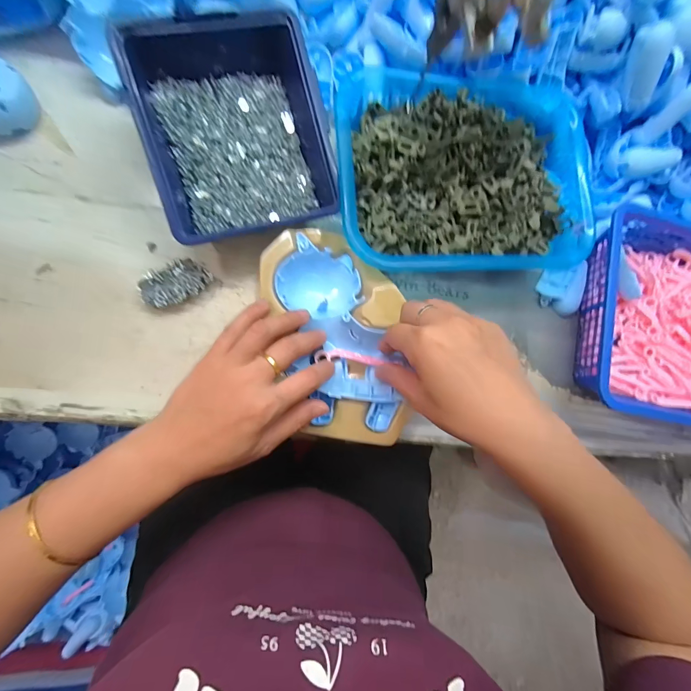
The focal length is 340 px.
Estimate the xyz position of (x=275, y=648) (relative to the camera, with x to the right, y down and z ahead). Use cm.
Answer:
(-3.7, 16.0, 18.2)

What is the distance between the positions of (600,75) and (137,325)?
20.94 inches

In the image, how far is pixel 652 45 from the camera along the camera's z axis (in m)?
0.319

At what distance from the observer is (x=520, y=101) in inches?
14.02

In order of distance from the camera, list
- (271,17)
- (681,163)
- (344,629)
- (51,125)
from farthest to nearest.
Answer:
1. (681,163)
2. (51,125)
3. (271,17)
4. (344,629)

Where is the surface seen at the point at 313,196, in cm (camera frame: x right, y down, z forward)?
(-3.0, -14.1, 32.6)

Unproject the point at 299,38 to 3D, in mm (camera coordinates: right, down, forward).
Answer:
(-38, -251, 282)

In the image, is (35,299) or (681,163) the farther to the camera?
(681,163)

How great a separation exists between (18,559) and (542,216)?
496 millimetres

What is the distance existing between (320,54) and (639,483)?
1336 millimetres

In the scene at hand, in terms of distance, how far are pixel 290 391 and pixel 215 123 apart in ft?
0.819

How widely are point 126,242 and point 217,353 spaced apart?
159 mm

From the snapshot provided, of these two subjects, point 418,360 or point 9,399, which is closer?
point 418,360

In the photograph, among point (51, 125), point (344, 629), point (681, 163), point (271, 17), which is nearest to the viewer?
point (344, 629)

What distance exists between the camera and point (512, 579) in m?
0.979

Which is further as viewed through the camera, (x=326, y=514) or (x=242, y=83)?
(x=326, y=514)

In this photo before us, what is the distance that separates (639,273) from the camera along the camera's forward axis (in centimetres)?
38.9

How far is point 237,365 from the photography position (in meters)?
0.246

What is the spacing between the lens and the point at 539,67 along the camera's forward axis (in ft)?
1.128

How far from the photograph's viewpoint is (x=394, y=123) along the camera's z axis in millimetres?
326

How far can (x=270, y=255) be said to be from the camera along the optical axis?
0.287 m

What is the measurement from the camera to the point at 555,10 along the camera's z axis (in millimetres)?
334

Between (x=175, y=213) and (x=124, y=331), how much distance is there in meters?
0.114
